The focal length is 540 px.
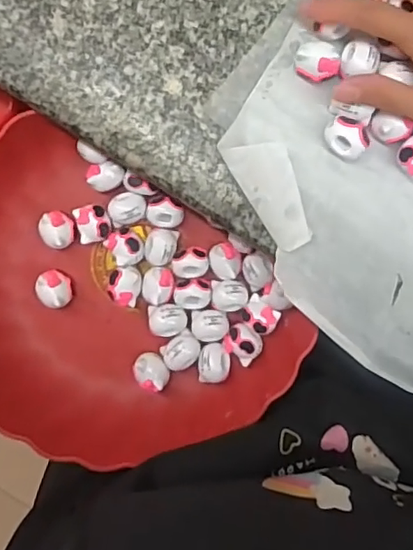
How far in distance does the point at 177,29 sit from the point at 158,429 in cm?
25.9

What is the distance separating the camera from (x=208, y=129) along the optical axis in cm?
30.7

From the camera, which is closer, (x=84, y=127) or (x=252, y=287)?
(x=84, y=127)

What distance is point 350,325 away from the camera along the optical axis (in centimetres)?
31.1

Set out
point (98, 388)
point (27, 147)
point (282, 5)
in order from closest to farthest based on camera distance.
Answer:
point (282, 5)
point (27, 147)
point (98, 388)

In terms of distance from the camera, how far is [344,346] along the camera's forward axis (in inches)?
12.36

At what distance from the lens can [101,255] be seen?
1.308 ft

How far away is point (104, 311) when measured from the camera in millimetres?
405

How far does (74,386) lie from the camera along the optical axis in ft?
1.32

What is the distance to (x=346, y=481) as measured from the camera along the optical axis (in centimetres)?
28.8

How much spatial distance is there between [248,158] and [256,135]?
0.02m

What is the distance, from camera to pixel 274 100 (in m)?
0.30

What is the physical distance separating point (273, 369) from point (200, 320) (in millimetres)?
60

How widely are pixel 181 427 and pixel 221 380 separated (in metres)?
0.04

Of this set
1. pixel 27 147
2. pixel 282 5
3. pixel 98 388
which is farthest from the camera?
pixel 98 388

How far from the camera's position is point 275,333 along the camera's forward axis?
39.1cm

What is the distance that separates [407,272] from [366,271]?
24 mm

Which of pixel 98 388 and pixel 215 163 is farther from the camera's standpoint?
pixel 98 388

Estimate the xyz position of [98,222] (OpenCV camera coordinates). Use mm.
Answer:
(-73, -38, 377)

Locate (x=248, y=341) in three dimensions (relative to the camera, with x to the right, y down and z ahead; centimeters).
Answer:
(3.0, 4.3, 38.1)

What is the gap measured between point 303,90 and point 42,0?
164 mm

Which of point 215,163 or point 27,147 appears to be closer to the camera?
point 215,163

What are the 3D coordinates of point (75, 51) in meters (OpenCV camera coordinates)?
(-0.077, -0.131, 0.306)
